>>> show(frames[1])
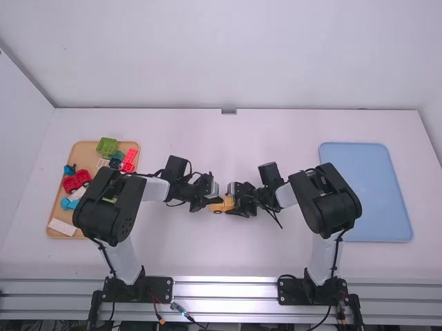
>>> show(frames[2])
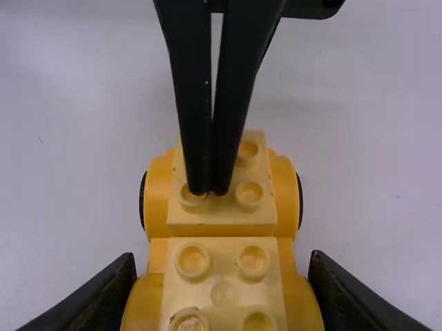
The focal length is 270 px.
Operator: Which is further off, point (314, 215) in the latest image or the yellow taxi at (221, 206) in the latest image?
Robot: Point (314, 215) in the latest image.
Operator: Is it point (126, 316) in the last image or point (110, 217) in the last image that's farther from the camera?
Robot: Point (110, 217) in the last image.
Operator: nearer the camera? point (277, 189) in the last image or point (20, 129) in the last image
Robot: Point (277, 189) in the last image.
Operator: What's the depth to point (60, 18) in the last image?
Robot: 8.7 inches.
